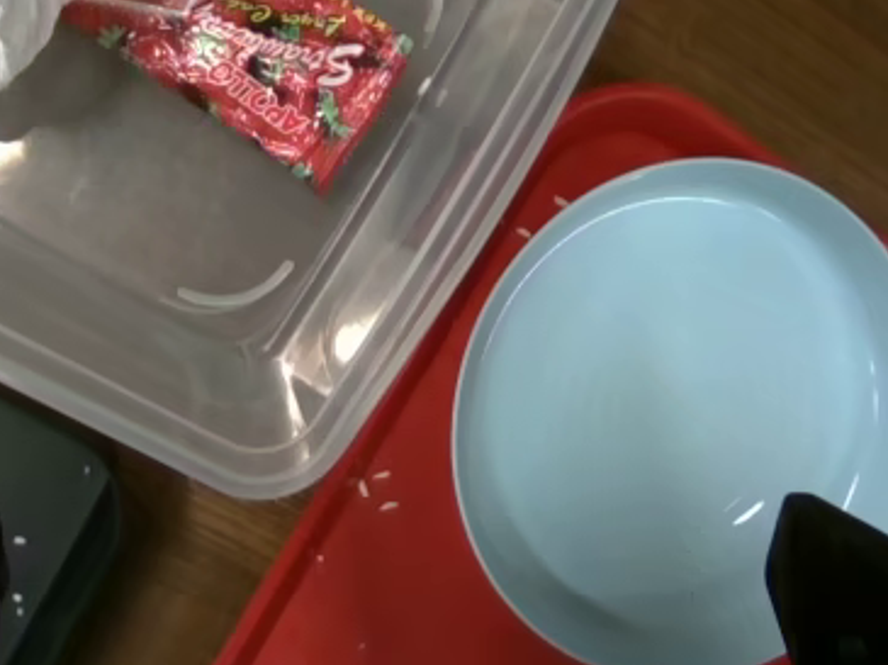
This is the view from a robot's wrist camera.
how far is the hand from the red tray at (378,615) at the finger tips
(Unit: mm) Format: JSON
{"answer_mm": 207}
How far is the light blue bowl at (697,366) displaced sideways from the gripper fingers? (Unit: mm) Format: JSON Positive means left.
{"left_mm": -115}
Forward gap along the gripper's axis between gripper tips and the light blue bowl? (Unit: mm) Format: JSON
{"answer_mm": 177}
